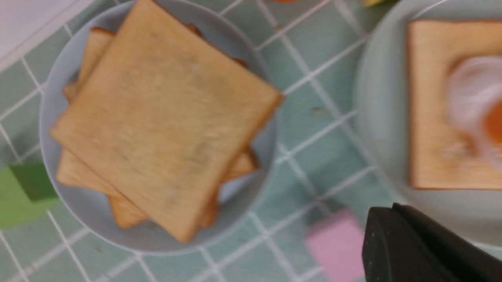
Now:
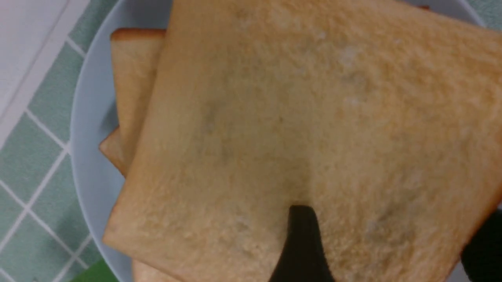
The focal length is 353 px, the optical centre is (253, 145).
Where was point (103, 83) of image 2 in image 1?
[77, 53]
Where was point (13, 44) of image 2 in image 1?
[30, 16]
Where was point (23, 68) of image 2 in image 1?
[30, 32]
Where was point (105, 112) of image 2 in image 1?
[73, 70]
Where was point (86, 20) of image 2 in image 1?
[79, 17]
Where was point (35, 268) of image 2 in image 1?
out of view
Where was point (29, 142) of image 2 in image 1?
[16, 78]
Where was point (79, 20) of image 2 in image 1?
[76, 16]
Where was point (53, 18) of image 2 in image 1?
[60, 10]
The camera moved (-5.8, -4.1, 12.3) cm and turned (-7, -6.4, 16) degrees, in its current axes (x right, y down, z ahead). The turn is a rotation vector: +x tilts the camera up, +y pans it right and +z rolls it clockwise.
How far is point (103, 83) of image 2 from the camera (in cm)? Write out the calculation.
Same point in image 1: (77, 53)
Lens distortion: small
With the camera's turn undone = (77, 53) rotated by (7, 6.4, -16) degrees = (95, 58)
Parallax in y = 58 - 83 = -25 px
Pixels from centre = 58 - 145 = -87 px
Depth = (focal length * move down - pixels from centre * move ahead) / parallax = (353 * (-4.1) - (-87) * 12.3) / (-25) = (-1447.3 - (-1070.1)) / (-25) = -377.2 / (-25) = 15.1 cm
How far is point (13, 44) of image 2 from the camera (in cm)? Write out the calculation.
Same point in image 1: (30, 16)
Lens distortion: small
With the camera's turn undone = (30, 16) rotated by (7, 6.4, -16) degrees = (42, 37)
Parallax in x = 42 - 13 = 29 px
Pixels from centre = 42 - 253 = -211 px
Depth = (focal length * move right - pixels from centre * move ahead) / parallax = (353 * (-5.8) - (-211) * 12.3) / 29 = (-2047.4 - (-2595.3)) / 29 = 547.9 / 29 = 18.9 cm
